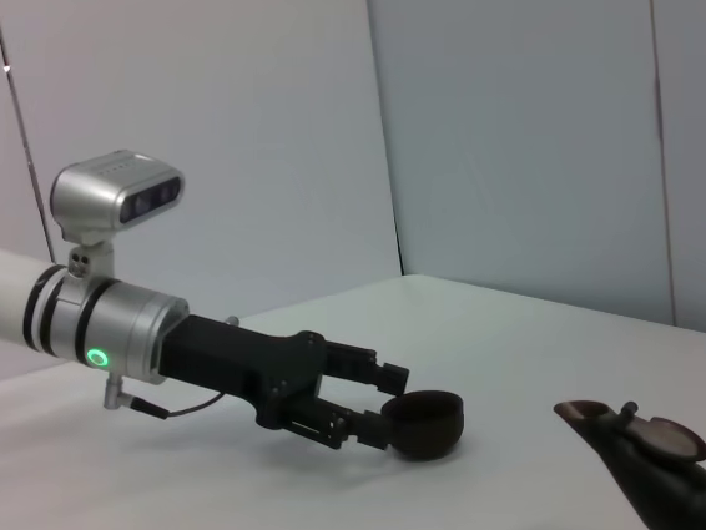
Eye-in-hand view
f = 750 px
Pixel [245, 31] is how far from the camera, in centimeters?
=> Looks like 82.2 cm.
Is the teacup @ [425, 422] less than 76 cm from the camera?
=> yes
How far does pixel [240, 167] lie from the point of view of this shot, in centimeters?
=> I'd estimate 84.0 cm.
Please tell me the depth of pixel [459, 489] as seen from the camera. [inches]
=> 16.2 in from the camera.
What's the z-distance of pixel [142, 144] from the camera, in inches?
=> Pixel [142, 144] sits about 31.0 in away.
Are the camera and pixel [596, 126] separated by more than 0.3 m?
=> yes
